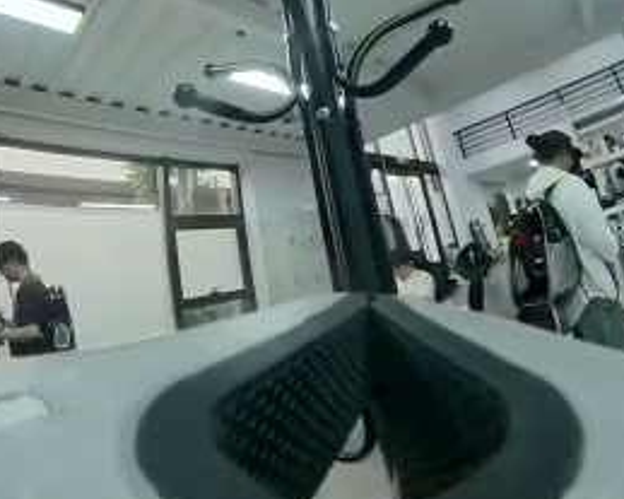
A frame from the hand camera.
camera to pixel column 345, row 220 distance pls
0.3 m, roughly.

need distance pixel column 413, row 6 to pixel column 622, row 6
That's roughly 2.2 m.

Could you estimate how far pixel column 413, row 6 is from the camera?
2.1 m.

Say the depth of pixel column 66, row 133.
The camera is 2.9 m from pixel column 66, row 133.

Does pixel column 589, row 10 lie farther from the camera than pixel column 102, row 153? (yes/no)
no

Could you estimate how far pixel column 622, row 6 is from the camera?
Maybe 2.0 m.

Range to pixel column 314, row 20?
0.3 m, roughly.

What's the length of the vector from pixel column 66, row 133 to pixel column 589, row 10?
Around 4.7 m, point to point.

